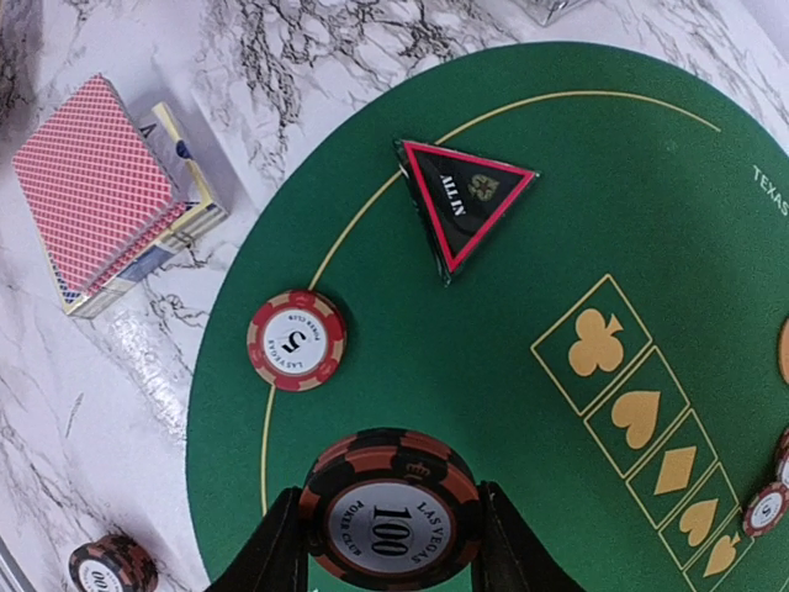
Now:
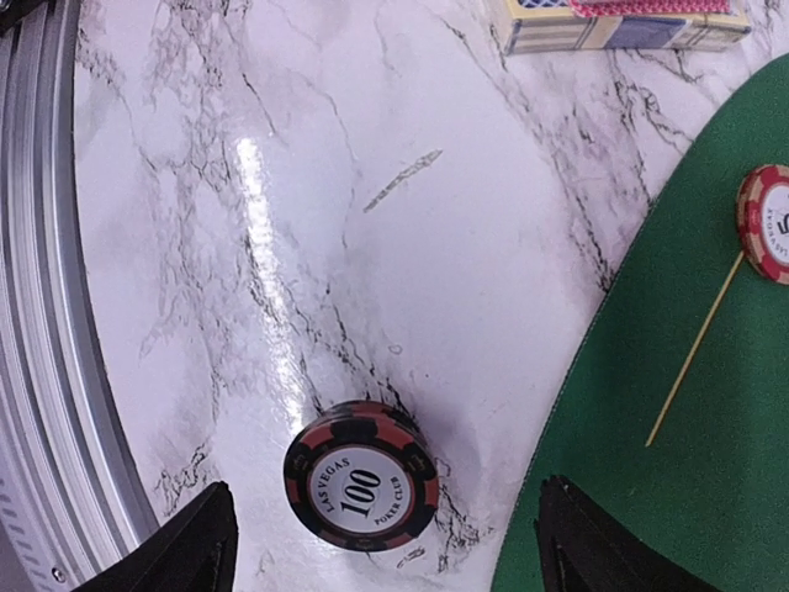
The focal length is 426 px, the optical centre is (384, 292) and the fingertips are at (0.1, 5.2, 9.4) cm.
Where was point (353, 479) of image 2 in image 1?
[93, 576]
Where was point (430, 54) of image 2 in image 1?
[61, 335]
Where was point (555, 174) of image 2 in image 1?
[134, 384]
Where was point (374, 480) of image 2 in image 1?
[102, 576]
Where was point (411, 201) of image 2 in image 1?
[80, 426]
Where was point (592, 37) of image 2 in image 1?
[119, 287]
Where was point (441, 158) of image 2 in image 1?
[84, 397]
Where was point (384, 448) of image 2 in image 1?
[101, 561]
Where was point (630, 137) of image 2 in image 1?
[168, 337]
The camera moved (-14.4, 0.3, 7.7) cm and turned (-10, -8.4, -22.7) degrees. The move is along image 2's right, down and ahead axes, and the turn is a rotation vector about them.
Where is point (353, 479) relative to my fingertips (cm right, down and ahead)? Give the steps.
In image 1: (93, 576)
Lens distortion: too large to triangulate
Estimated depth ≈ 9.8 cm
Right of the camera ≈ -0.8 cm
Down from the camera ≈ 4.6 cm
Offset = (right, down, depth) - fingertips = (-0.8, 4.6, 9.8) - (0.1, 5.2, 9.4) = (-0.9, -0.6, 0.4) cm
Between the fingers? maybe
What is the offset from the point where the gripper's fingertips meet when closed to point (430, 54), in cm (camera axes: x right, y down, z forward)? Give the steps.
In image 1: (61, 335)
Lens distortion: too large to triangulate
Estimated depth ≈ 11.6 cm
Right of the camera ≈ 1.4 cm
Down from the camera ≈ -7.3 cm
Offset = (right, down, depth) - fingertips = (1.4, -7.3, 11.6) - (0.1, 5.2, 9.4) = (1.3, -12.5, 2.2) cm
Between the fingers? no
